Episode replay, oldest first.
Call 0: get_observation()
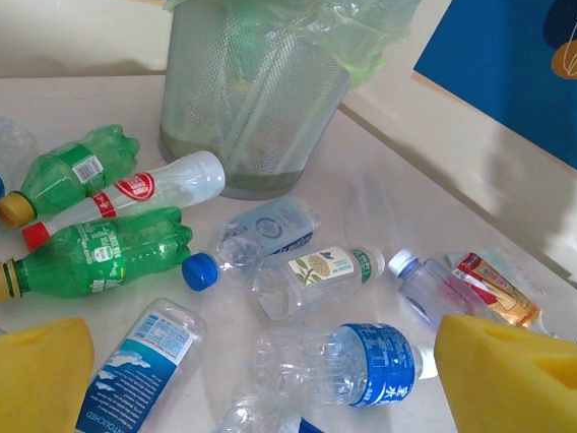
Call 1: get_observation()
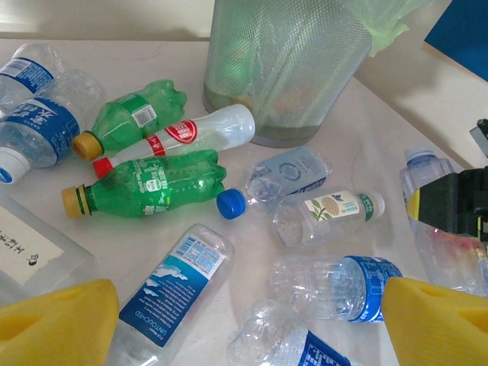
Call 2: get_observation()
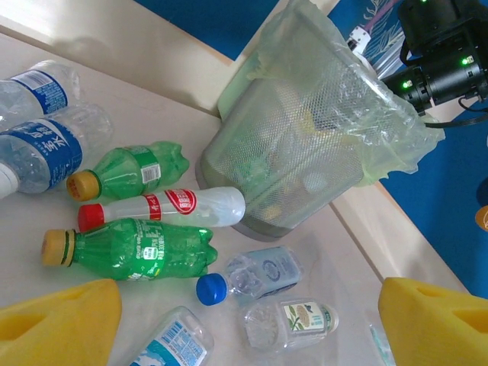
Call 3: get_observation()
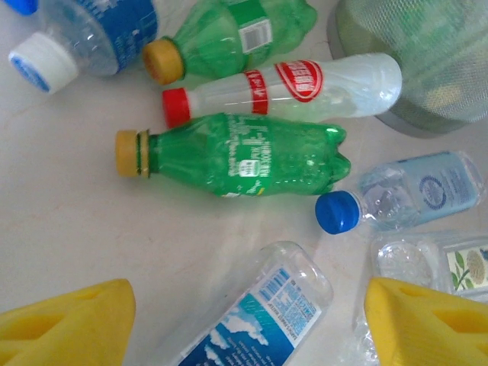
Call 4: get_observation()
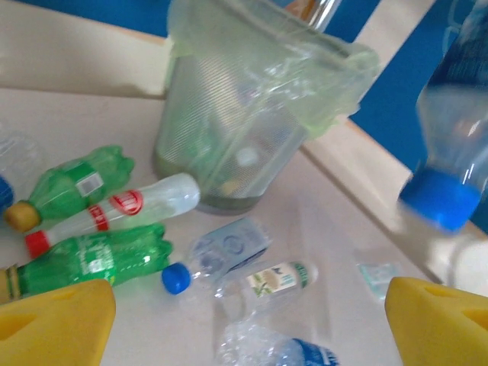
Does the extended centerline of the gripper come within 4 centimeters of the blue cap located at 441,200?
Nope
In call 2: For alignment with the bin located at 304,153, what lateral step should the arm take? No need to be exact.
Right by 7 centimeters
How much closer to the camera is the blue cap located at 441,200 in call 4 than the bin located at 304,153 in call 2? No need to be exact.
25 centimeters
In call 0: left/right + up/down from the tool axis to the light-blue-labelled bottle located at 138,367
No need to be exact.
Left by 8 centimeters and down by 14 centimeters
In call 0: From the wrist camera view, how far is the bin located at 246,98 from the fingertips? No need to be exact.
35 centimeters
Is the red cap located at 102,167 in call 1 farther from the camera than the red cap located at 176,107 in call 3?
Yep
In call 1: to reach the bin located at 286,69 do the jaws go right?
Yep
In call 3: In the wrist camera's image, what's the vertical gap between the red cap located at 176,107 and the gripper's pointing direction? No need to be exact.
Up by 3 centimeters
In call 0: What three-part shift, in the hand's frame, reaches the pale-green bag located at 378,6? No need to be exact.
Right by 11 centimeters, up by 6 centimeters and forward by 32 centimeters
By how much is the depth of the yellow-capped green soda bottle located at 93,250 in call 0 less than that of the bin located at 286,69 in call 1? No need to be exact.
5 centimeters
